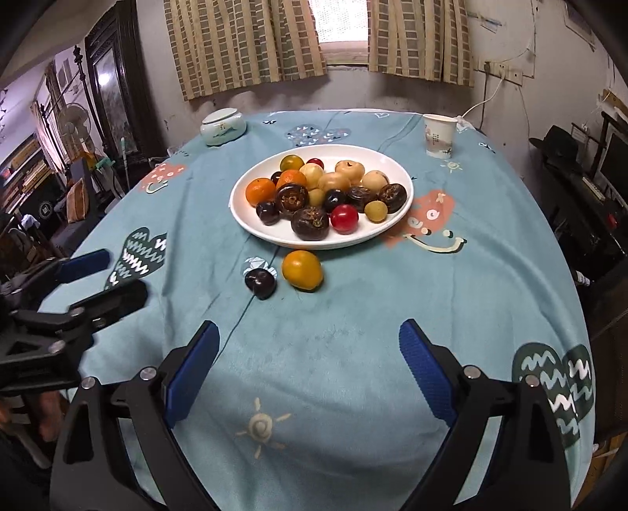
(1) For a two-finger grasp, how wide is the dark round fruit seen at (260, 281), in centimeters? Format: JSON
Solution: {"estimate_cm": 3.3}
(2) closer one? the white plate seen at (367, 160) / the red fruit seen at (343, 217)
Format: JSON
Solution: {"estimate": "red fruit"}
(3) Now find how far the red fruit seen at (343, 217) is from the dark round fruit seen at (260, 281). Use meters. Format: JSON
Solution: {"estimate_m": 0.117}
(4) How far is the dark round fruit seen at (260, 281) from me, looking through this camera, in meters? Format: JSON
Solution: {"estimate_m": 0.236}
